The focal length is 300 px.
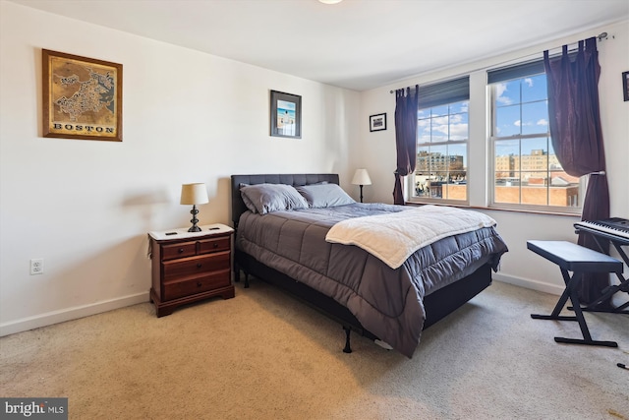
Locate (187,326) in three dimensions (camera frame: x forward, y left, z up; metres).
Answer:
(2.37, 1.01, -0.92)

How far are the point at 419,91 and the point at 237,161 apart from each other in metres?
2.57

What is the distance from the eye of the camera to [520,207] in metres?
3.29

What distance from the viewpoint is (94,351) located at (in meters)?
2.02

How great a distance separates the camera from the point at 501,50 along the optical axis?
316 cm

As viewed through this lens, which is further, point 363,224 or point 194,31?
point 194,31

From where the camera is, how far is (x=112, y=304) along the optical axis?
2.68m

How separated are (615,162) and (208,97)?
3922 millimetres

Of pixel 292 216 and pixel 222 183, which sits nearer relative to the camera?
pixel 292 216

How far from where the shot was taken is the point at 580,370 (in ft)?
5.87

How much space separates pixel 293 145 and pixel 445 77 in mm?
2088

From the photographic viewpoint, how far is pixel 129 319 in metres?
2.49

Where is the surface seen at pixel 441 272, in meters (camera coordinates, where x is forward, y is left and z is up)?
(1.93, -0.83, -0.41)

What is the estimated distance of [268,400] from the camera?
1560mm

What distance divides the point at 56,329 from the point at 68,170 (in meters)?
1.27

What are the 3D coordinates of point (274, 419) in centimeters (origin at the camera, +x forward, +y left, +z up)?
(144, 19, -101)

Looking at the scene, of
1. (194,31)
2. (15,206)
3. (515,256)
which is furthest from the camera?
(515,256)

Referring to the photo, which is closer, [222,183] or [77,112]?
[77,112]

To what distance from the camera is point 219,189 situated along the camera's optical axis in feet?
10.9

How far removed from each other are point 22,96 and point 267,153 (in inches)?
86.4

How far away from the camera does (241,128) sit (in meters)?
3.46

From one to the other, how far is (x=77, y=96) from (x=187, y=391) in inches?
96.8

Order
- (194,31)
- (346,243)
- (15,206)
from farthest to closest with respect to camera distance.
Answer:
1. (194,31)
2. (15,206)
3. (346,243)
